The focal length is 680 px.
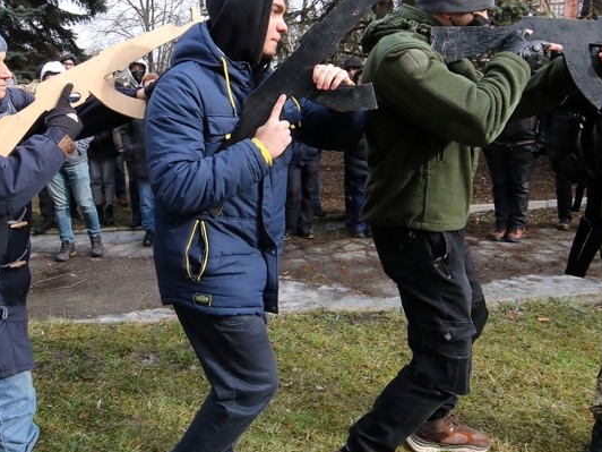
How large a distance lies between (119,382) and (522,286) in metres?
3.67

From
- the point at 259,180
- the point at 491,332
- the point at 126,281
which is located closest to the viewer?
the point at 259,180

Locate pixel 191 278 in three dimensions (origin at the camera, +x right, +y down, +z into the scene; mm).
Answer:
(-354, 170, 2231)

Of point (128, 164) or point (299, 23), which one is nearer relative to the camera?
point (128, 164)

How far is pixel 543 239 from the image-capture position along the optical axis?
7826 millimetres

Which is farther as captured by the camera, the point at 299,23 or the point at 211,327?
the point at 299,23

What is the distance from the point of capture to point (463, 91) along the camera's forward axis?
2294 millimetres

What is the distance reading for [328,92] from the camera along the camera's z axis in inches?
93.2

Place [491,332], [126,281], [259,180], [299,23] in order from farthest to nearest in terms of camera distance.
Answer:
[299,23] → [126,281] → [491,332] → [259,180]

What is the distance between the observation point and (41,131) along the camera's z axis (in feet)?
8.75

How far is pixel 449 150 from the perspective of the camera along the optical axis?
2.62 metres

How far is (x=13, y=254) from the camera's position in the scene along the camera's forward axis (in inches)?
102

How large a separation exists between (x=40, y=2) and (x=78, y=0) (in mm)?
645

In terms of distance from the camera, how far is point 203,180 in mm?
2074

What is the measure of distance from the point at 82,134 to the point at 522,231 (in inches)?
243

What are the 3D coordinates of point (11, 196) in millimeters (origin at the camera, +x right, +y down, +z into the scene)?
(-958, -97, 2310)

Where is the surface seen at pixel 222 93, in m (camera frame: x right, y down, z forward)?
(-0.26, -0.44, 2.29)

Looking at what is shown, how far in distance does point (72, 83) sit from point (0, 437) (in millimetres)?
1346

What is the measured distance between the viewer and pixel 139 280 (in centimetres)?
634

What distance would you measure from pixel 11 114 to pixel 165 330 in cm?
254

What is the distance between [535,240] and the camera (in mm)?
7770

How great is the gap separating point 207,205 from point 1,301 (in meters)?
0.98
